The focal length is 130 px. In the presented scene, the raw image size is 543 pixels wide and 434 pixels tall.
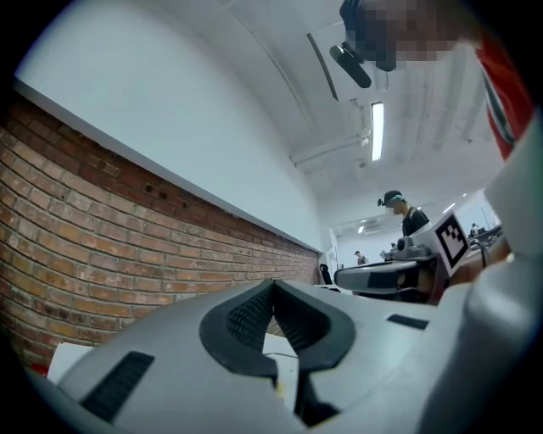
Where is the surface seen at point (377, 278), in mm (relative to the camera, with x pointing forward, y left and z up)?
(114, -119, -70)

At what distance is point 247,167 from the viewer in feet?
3.200

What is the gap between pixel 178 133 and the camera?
497 mm

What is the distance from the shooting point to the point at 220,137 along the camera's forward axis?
759 mm

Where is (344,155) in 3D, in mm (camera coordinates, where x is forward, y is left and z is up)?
(2331, -1500, 1296)

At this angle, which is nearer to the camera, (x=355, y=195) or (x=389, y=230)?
(x=355, y=195)

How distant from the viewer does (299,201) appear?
6.751 ft

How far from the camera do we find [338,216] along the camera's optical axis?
127.66 inches

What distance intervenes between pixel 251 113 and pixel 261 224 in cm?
130.2

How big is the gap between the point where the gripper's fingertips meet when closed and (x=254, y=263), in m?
0.990

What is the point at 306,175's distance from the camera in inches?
119.15

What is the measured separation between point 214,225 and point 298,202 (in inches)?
57.26

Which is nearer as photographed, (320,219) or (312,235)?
(312,235)

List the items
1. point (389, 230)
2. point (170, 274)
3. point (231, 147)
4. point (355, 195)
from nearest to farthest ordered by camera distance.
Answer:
point (170, 274) < point (231, 147) < point (355, 195) < point (389, 230)

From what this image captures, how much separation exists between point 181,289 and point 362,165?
3415 millimetres

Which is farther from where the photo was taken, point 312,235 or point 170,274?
point 312,235

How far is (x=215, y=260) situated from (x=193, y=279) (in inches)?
7.06

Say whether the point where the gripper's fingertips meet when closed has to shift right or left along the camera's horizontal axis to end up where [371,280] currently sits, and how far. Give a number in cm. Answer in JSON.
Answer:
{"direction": "right", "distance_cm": 10.6}

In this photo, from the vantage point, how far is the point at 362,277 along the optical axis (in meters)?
0.124

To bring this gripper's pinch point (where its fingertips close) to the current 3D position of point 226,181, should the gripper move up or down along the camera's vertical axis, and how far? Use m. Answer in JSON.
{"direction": "up", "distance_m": 0.272}

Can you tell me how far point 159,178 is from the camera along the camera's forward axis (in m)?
0.517

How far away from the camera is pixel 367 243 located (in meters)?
3.791

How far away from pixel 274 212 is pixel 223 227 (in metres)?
0.534

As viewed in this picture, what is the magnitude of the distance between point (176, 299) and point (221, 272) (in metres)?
0.309

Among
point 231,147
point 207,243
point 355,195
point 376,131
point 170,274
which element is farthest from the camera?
point 355,195

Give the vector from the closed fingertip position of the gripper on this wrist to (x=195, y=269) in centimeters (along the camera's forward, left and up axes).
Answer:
(48.9, 41.5, -22.8)

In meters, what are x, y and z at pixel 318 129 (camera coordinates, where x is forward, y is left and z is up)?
(2.128, -0.900, 1.713)
